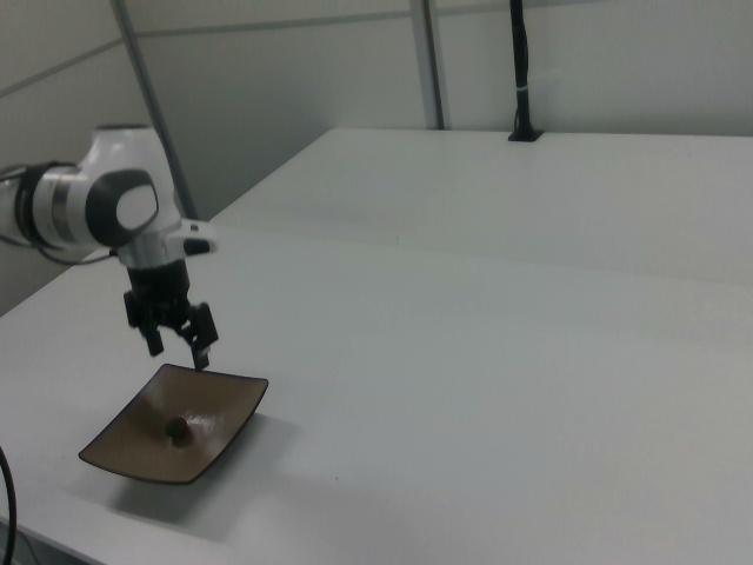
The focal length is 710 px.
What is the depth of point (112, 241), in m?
0.820
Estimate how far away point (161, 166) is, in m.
0.893
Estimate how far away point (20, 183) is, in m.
0.819
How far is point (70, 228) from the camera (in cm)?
80.3
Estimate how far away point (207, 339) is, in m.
0.975
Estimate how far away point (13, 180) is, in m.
0.819
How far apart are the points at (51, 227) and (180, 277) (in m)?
0.191
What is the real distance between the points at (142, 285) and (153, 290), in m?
0.015
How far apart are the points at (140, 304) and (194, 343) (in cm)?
10.9
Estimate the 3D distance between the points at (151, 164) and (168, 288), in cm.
17.0
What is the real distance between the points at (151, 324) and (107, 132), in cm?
28.8
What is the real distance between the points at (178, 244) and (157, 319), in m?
0.136
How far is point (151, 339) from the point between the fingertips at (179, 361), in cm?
5.3
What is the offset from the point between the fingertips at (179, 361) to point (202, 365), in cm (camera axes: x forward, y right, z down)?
-3.9, 4.4, 0.1
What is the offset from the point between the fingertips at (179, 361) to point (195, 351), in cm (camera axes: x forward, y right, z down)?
-4.5, 3.5, -2.0
